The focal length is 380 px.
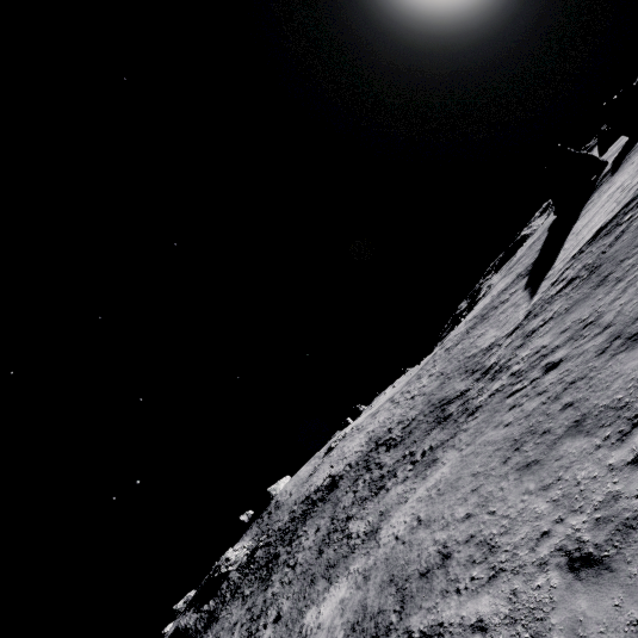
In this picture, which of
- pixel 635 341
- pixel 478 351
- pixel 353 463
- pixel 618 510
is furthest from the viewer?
pixel 353 463

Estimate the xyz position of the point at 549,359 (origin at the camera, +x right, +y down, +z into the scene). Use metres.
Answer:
(8.61, 1.54, 13.65)

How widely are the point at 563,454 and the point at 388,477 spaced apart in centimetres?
1851

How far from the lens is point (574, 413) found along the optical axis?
29.8 feet

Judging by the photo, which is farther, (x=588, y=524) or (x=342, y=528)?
(x=342, y=528)

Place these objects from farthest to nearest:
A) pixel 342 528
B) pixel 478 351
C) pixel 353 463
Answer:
pixel 353 463 → pixel 478 351 → pixel 342 528

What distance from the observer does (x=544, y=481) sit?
8196 mm

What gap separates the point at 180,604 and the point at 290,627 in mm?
52827

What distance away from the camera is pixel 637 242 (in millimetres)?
13727

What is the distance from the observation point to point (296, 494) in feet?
174

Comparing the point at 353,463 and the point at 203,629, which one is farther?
the point at 203,629

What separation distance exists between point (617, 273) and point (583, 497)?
10.5 metres

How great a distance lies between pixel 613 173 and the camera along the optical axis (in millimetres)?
33812

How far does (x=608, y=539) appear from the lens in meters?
5.31

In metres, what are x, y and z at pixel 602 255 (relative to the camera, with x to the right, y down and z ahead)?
(12.95, -2.83, 16.66)

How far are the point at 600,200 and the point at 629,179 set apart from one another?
17.4ft

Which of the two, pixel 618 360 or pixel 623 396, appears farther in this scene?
pixel 618 360

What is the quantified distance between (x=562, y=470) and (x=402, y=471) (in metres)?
16.4

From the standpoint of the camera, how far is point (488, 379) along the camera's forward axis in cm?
2044

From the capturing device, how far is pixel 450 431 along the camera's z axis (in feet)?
64.3

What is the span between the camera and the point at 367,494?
85.9 feet

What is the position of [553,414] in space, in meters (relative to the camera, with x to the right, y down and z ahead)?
(6.49, 2.65, 10.03)

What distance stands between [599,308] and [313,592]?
2054 centimetres
